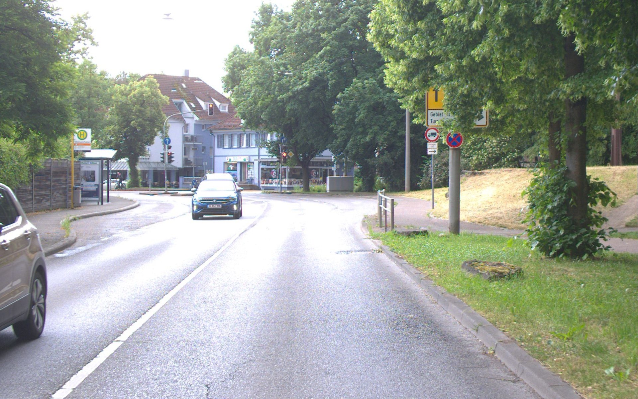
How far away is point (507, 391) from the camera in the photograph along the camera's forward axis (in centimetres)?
812

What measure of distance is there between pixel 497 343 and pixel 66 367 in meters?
3.69

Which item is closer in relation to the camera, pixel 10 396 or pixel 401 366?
pixel 10 396

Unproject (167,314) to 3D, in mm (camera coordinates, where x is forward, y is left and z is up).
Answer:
(12759, 1671, -1321)

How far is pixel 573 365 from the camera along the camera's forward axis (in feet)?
27.8

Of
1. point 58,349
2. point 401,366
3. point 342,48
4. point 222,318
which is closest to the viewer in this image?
point 401,366

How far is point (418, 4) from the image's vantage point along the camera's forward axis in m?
18.7

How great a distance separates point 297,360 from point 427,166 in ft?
228

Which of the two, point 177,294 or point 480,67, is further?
point 480,67

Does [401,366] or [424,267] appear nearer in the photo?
[401,366]

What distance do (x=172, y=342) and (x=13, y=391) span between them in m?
2.47

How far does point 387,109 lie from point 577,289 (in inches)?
2512

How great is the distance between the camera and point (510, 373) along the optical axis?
8.91 meters

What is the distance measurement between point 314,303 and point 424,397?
592 cm

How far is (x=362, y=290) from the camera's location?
50.5ft

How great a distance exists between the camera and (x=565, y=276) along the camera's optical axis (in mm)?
15614

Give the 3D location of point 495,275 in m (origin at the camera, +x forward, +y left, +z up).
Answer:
(14.92, -2.34, -1.04)

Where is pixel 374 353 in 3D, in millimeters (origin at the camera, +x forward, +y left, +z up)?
(9920, -502, -1368)

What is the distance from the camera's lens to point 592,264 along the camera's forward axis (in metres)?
17.1

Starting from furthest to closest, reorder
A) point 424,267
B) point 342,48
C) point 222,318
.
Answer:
point 342,48 → point 424,267 → point 222,318

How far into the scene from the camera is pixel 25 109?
84.7ft

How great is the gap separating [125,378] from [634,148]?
60005mm

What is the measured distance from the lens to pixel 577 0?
12.2 metres
